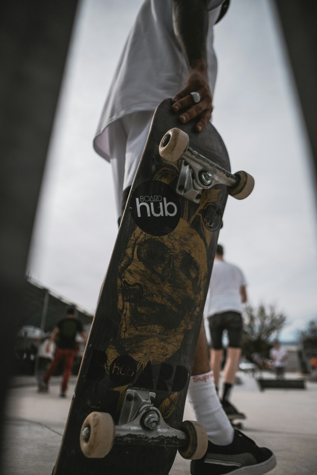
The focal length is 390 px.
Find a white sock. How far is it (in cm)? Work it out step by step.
Position in the image: (210, 409)
Edges: (196, 376), (224, 444)
Size in the image = √((224 − 196)² + (444 − 376)²) = 74 px
Actual size ≈ 15.4 cm
Distance from the camera = focal length × actual size / size in the image = 390 × 15.4 / 74 = 81.2 cm
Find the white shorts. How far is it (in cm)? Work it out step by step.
Position in the image: (127, 148)
Edges: (118, 217), (135, 112)
Size in the image = √((135 − 118)² + (217 − 112)²) = 106 px
Actual size ≈ 25.6 cm
Distance from the camera = focal length × actual size / size in the image = 390 × 25.6 / 106 = 94.2 cm
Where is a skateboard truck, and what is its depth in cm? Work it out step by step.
Position in the image: (139, 429)
Edges: (82, 426), (206, 433)
Size in the image = √((206 − 82)² + (433 − 426)²) = 124 px
Actual size ≈ 20.0 cm
Distance from the camera = focal length × actual size / size in the image = 390 × 20.0 / 124 = 62.9 cm
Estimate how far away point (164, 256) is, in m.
0.750
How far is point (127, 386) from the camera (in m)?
0.665
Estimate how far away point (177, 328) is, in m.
0.740
